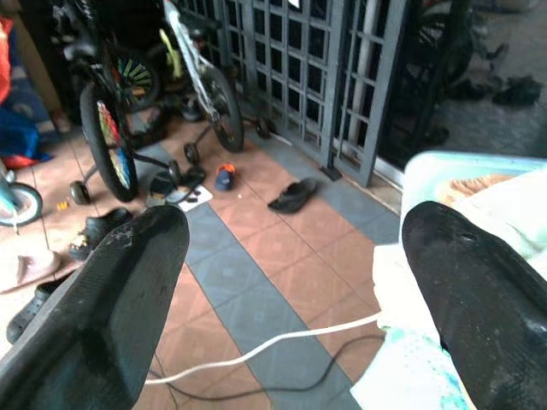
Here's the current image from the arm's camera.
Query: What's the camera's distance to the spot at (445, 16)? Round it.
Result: I'd say 3 feet.
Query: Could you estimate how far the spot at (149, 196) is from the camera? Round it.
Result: Approximately 4 feet.
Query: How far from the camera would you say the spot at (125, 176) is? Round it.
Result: The depth is 4 feet.
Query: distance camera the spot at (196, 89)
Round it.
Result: It's roughly 5 feet from the lens.
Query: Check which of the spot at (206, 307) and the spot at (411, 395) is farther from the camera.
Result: Looks like the spot at (206, 307).
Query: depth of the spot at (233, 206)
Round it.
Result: Its depth is about 4 feet.
